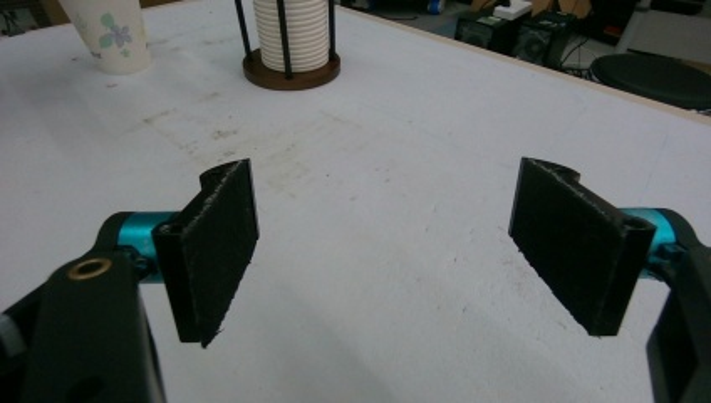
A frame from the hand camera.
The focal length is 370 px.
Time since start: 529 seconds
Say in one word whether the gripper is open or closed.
Open
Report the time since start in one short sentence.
The time since start is 529 seconds.
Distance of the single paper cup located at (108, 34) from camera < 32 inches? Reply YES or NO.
YES
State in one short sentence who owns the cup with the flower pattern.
I can't tell from the photo who owns the cup.
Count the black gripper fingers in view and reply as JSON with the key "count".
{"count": 2}
